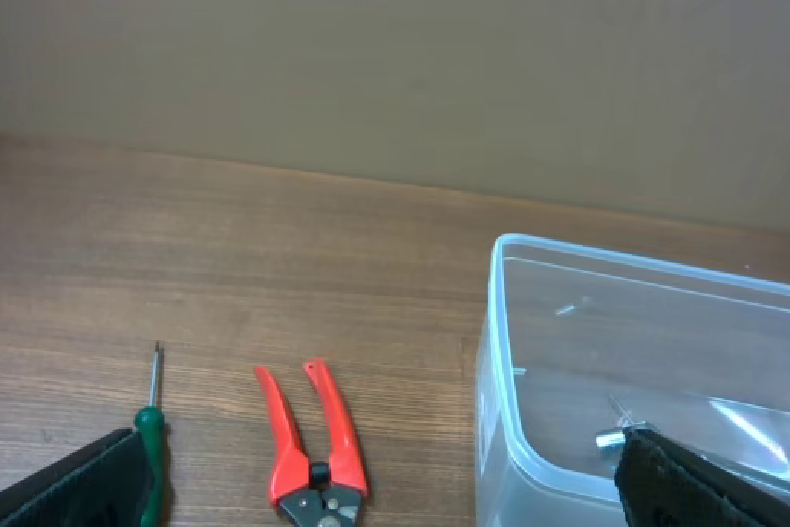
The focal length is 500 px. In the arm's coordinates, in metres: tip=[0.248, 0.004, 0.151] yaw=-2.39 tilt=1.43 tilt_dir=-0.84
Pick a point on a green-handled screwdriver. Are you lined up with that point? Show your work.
Green-handled screwdriver: pixel (150, 422)
Spot straight below the gripper: below the picture
Offset right in the picture ~ -0.111 m
Offset up in the picture ~ 0.123 m
Picture right, in the arm's axes = (cos(yaw), sin(yaw)) = (cos(-2.39), sin(-2.39)) = (-0.731, -0.683)
Picture up, in the arm's axes = (-sin(yaw), cos(yaw)) = (0.683, -0.731)
Move = offset right * picture right + offset up * picture up = -0.111 * (-0.731, -0.683) + 0.123 * (0.683, -0.731) = (0.165, -0.014) m
Goal = tip + move = (0.248, 0.004) + (0.165, -0.014) = (0.413, -0.010) m
Length of the move = sqrt(0.165**2 + (-0.014)**2) = 0.166 m
Lined up (within 0.02 m)? 0.166 >= 0.02, so no
